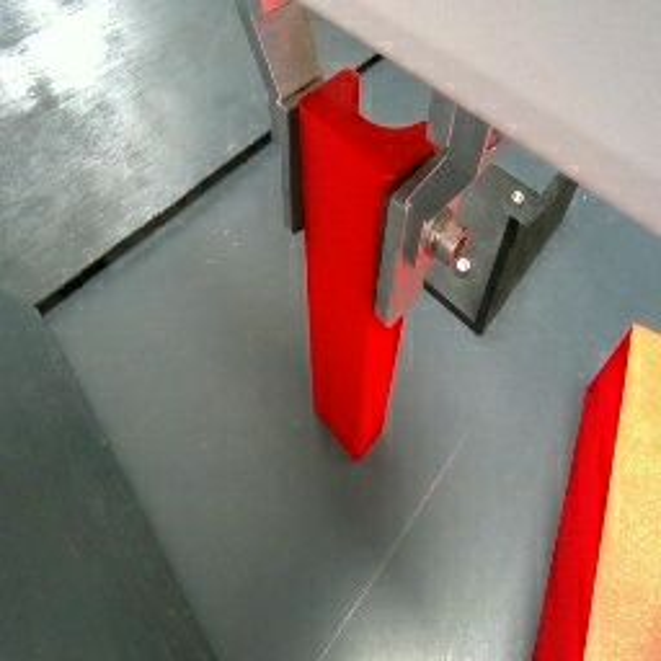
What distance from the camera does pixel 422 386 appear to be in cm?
25.1

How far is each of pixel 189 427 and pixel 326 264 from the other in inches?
5.21

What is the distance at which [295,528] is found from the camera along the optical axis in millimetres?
215

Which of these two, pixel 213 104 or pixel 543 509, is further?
pixel 213 104

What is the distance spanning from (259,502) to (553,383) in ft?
0.611

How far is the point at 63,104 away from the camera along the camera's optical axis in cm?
28.5

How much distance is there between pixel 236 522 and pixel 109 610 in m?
0.066

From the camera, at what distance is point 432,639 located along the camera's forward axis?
190 mm

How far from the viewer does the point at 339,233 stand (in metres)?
0.145

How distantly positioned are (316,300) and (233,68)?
0.242 m

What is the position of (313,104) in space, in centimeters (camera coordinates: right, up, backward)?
(-0.3, 5.3, -12.5)

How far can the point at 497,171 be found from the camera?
1.090 ft

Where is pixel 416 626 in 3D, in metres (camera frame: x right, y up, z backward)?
(0.045, -0.105, -0.192)

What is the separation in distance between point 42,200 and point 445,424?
0.293m

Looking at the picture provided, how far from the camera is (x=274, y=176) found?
0.346m

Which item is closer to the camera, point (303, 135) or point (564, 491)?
point (303, 135)

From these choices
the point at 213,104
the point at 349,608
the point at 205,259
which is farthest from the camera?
the point at 213,104

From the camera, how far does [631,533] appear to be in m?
0.161

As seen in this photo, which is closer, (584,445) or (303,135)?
(303,135)

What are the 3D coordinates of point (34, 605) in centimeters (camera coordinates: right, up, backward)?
(-11.0, -7.8, -15.4)

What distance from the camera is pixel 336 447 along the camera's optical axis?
235 millimetres

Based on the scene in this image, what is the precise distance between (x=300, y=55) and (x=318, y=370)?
4.41 inches

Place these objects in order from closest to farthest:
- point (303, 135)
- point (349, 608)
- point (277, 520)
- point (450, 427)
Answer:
point (303, 135) → point (349, 608) → point (277, 520) → point (450, 427)
